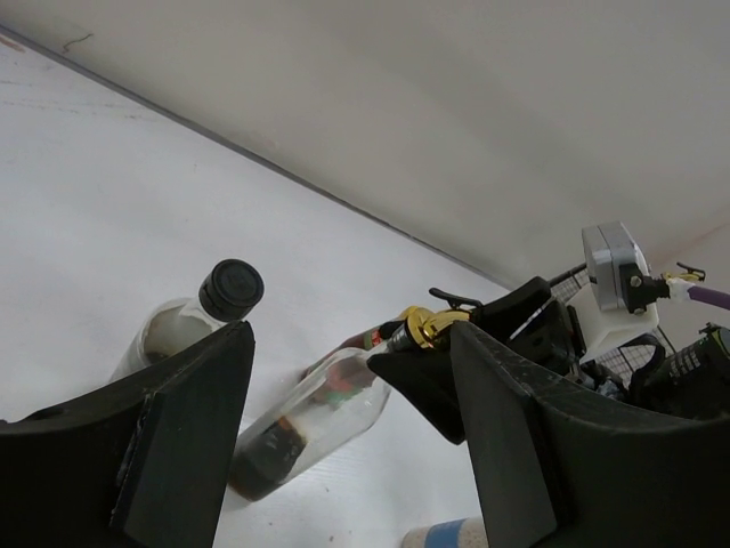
Operator: Depth estimate for point [435, 385], please.
Robot: Estimated at 0.295m.
Operator: Depth reading at point [656, 223]?
Robot: Somewhere near 0.859m.
Operator: In this picture, how far from the camera is point [138, 365]?
Robot: About 0.292m from the camera.
Operator: Check whether point [560, 488] lies at a greater depth than point [205, 38].
Robot: no
Operator: the depth at point [270, 304]?
Robot: It's roughly 0.565m from the lens.
